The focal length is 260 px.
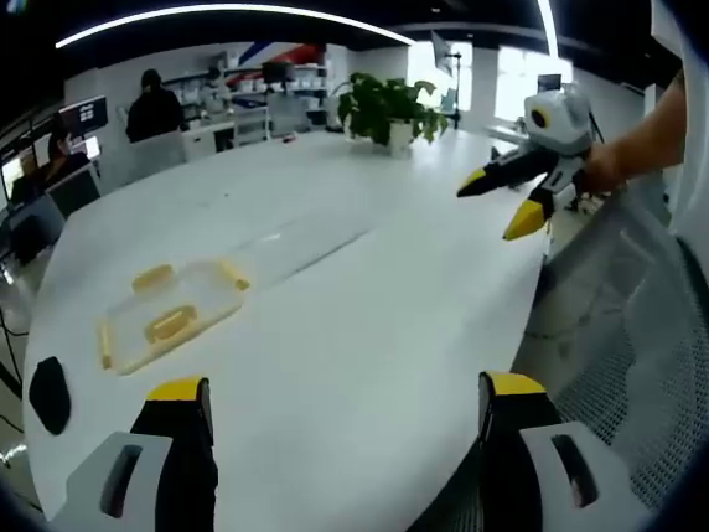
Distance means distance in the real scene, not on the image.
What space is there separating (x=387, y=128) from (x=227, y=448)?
0.856 meters

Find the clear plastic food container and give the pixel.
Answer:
[174,316]

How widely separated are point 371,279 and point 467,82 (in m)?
5.948

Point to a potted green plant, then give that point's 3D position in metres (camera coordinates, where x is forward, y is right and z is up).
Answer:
(392, 108), at (0.706, 0.121, 0.484)

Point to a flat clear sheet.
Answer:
(308, 237)

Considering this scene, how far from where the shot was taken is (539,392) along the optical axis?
0.075m

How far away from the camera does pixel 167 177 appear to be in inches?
27.64

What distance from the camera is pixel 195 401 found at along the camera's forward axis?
0.246 ft

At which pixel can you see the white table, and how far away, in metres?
(351, 318), 0.255 metres

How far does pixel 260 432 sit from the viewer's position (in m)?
0.157

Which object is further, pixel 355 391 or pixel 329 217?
pixel 329 217

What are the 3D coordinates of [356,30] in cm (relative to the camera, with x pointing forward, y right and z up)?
(401.8, 10.0, 510.4)

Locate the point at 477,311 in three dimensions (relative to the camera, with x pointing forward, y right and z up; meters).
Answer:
(0.260, 0.133, -0.050)

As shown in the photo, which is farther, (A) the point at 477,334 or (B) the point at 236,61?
(B) the point at 236,61

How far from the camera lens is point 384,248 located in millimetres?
355

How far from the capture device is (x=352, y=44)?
473.2cm

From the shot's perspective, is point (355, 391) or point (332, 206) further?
point (332, 206)

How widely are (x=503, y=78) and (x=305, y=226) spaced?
19.000ft

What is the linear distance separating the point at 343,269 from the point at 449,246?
161 millimetres

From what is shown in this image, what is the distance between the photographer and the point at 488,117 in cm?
423.4

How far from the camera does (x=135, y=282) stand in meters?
0.231
